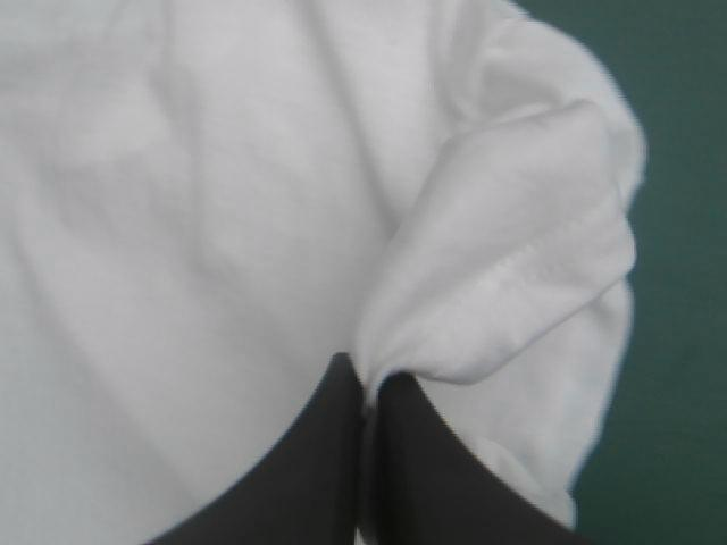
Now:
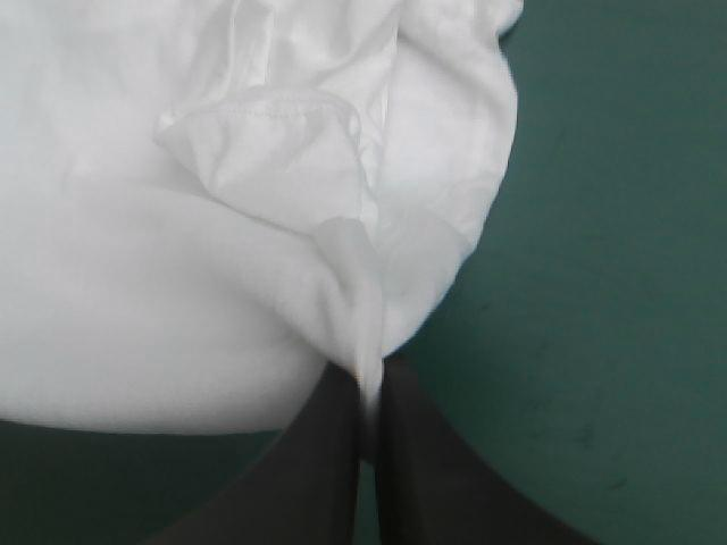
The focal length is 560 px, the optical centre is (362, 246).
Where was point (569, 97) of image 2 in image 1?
[683, 287]
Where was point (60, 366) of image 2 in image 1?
out of view
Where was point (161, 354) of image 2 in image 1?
out of view
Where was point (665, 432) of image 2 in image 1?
out of view
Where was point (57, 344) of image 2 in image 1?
out of view
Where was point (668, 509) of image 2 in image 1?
out of view
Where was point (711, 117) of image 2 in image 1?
out of view
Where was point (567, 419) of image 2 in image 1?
out of view
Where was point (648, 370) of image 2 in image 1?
out of view
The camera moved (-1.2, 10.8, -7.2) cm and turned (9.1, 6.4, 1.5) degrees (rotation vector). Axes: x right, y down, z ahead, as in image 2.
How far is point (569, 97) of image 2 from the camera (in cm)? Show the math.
Same point in image 1: (683, 287)
Lens distortion: small
Corrected for the turn = (683, 287) rotated by (-9.1, -6.4, -1.5) degrees = (613, 366)
Disparity in y = 366 - 97 = 269 px
Pixels from centre = 366 - 246 = 120 px
Depth = (focal length * move down - pixels from centre * move ahead) / disparity = (560 * 10.8 - 120 * (-7.2)) / 269 = (6048 - (-864)) / 269 = 6912 / 269 = 25.7 cm
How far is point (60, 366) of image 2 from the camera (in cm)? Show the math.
Same point in image 1: out of view, so can't triangulate
Estimated depth: about 22.9 cm
